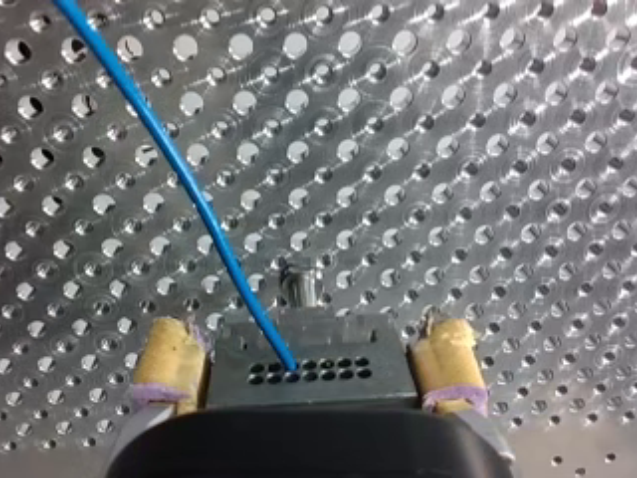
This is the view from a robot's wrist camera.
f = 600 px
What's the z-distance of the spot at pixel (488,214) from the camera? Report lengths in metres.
Seen from the camera, the spot at pixel (488,214) lies at a depth of 0.257 metres.

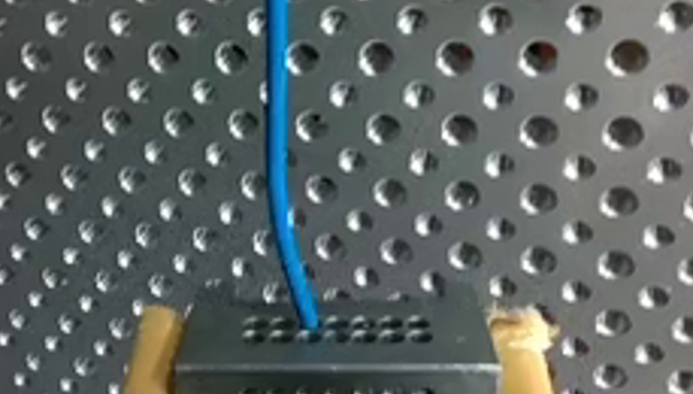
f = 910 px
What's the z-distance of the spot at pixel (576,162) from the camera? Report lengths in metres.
Seen from the camera, the spot at pixel (576,162) lies at a depth of 0.237 metres.

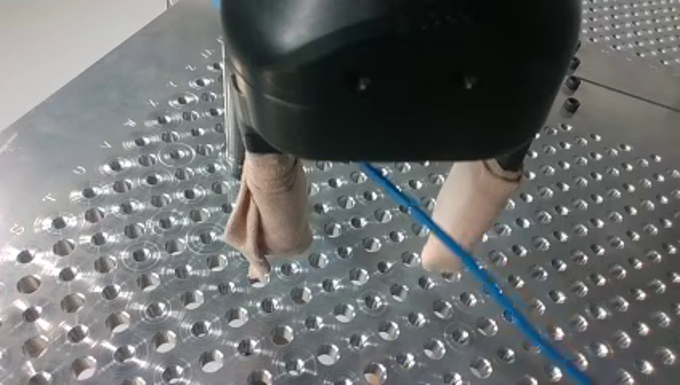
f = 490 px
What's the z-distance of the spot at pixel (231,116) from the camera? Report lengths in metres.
Seen from the camera, the spot at pixel (231,116) lies at a depth of 0.226 metres.

